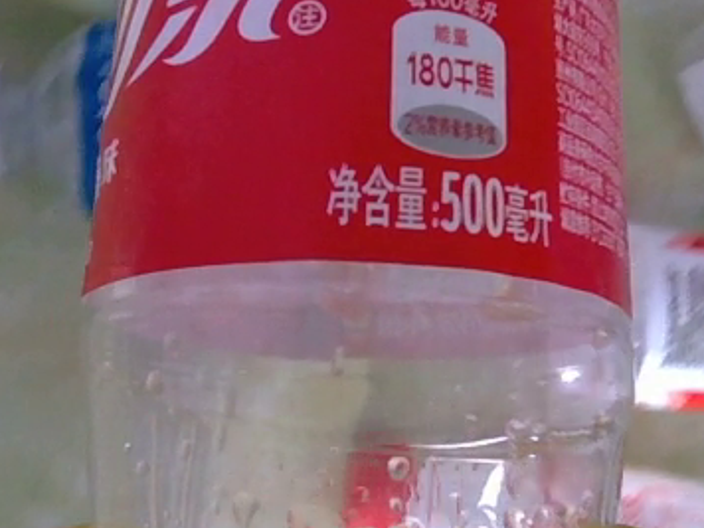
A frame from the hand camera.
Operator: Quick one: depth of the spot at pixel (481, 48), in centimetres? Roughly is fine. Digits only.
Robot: 7
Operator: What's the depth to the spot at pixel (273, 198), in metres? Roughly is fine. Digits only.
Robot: 0.06
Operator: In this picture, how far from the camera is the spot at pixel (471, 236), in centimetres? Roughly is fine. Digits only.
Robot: 6
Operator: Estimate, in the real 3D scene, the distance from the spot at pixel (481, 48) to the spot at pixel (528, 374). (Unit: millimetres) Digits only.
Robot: 28
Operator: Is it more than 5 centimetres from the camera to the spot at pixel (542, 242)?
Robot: Yes.
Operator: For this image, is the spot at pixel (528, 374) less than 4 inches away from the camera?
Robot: Yes.
